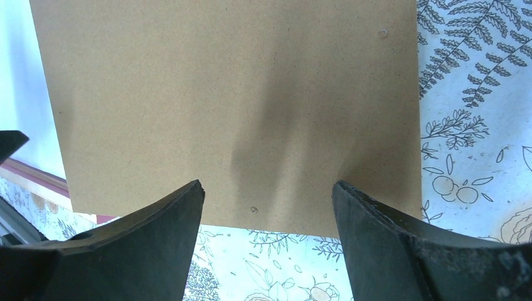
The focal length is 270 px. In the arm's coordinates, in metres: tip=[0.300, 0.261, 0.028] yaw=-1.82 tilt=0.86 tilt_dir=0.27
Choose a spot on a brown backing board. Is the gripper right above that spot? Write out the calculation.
Brown backing board: pixel (246, 95)
Where the gripper would land: (285, 178)
Error right in the picture ≈ -0.024 m
Error up in the picture ≈ 0.051 m
Picture right, in the arm's axes = (cos(yaw), sin(yaw)) = (cos(-1.82), sin(-1.82)) = (-0.247, -0.969)
Picture up, in the arm's axes = (-sin(yaw), cos(yaw)) = (0.969, -0.247)
Move = error right × picture right + error up × picture up = -0.024 × (-0.247, -0.969) + 0.051 × (0.969, -0.247) = (0.055, 0.011) m
Target = tip + move = (0.300, 0.261) + (0.055, 0.011) = (0.355, 0.272) m
Distance to move = √(0.055² + 0.011²) = 0.056 m
Lined up (within 0.02 m)? 0.056 ≥ 0.02, so no
